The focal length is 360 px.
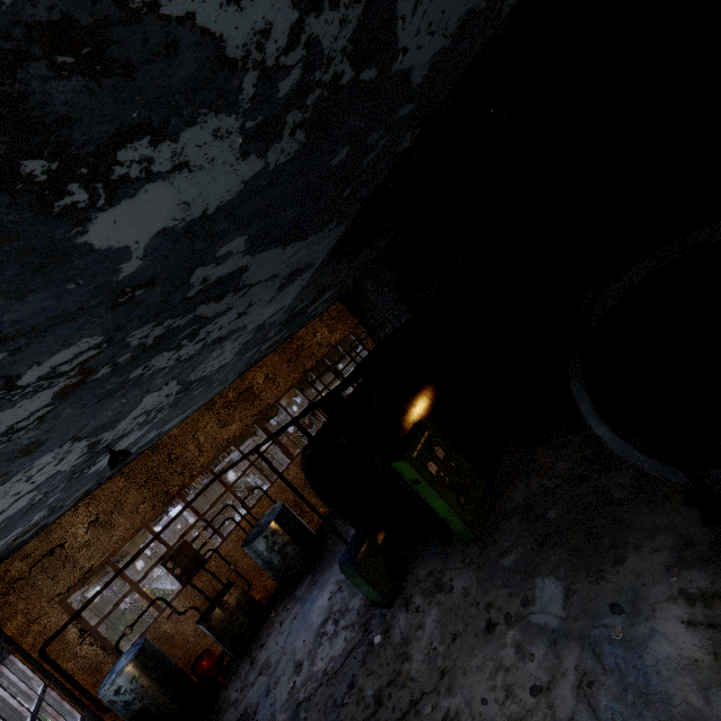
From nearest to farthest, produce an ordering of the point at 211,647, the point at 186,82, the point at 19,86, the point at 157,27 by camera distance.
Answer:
the point at 19,86
the point at 157,27
the point at 186,82
the point at 211,647

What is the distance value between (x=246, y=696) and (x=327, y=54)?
13195mm

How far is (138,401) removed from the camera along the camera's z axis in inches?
275

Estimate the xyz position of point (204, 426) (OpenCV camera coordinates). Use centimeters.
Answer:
(-620, 262, 1434)

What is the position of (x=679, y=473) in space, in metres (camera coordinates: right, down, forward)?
(4.11, 1.46, 4.64)

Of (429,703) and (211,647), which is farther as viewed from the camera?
(211,647)

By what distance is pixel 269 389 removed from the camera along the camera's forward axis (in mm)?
16609

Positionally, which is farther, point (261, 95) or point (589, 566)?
point (589, 566)

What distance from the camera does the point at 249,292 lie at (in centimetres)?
664

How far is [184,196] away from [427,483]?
6.63 meters

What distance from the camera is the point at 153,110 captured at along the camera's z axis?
7.11 ft

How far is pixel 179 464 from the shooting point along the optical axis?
13281 mm

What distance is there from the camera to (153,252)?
11.0ft

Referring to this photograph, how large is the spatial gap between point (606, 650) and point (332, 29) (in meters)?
7.24

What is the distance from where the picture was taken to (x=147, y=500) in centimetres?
1227

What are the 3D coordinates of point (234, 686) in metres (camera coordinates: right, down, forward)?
(-3.53, 9.16, 10.12)

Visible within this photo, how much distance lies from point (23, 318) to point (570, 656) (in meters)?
7.14

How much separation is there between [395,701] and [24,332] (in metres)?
7.58

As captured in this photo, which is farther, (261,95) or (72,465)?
(72,465)

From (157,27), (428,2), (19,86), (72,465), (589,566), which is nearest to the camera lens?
(19,86)

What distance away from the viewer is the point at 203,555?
40.3 ft

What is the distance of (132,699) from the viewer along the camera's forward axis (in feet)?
30.2

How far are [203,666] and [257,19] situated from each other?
14.4 metres
